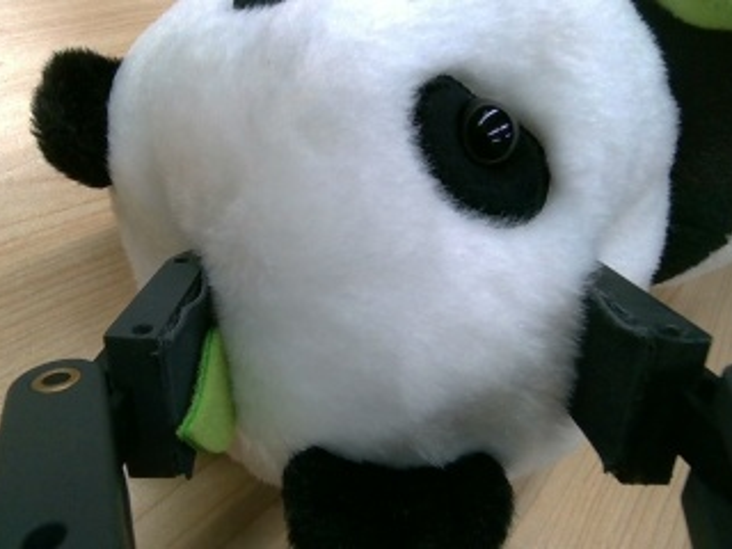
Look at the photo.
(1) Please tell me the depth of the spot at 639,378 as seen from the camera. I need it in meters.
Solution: Around 0.068 meters.
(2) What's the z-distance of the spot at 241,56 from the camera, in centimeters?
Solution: Around 8.4 centimeters.
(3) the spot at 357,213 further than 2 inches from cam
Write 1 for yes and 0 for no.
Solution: 1
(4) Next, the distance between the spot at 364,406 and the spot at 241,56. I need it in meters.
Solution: Around 0.062 meters.
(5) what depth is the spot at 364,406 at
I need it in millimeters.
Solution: Around 73 millimeters.
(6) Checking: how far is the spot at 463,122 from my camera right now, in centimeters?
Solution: Around 7.2 centimeters.
